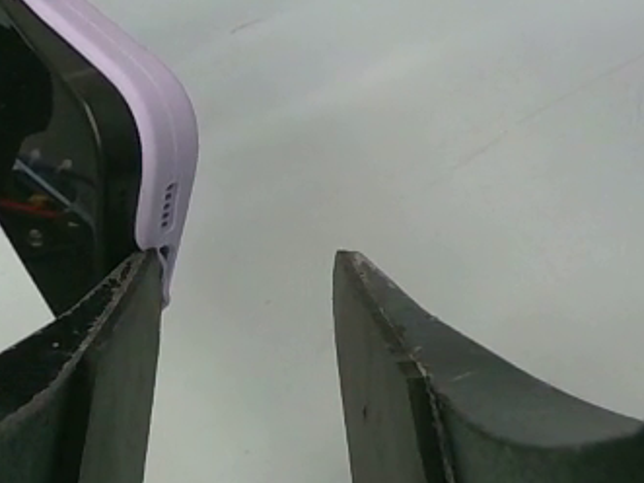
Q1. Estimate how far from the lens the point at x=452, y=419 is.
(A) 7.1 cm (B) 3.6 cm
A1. (A) 7.1 cm

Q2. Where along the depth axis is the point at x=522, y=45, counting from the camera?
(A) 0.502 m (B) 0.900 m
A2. (A) 0.502 m

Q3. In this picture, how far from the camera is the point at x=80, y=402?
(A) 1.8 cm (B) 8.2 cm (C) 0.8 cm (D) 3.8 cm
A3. (B) 8.2 cm

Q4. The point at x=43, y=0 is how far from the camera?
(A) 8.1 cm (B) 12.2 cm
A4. (B) 12.2 cm

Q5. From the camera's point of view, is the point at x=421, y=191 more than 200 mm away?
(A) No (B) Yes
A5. (B) Yes

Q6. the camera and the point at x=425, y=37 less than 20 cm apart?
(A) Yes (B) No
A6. (B) No

